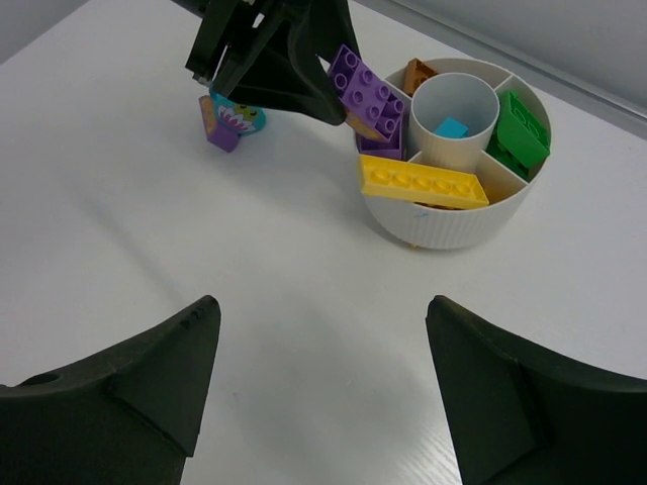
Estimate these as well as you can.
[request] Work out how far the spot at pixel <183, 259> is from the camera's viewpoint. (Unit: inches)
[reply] approximately 15.5 inches
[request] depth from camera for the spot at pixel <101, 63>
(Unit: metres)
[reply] approximately 0.534 metres
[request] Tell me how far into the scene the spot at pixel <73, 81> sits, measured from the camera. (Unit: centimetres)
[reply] approximately 52.7 centimetres
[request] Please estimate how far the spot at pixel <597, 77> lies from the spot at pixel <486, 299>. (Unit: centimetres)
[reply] approximately 30.7 centimetres
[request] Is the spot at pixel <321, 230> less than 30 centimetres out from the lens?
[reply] no
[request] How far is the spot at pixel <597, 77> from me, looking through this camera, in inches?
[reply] approximately 17.4 inches
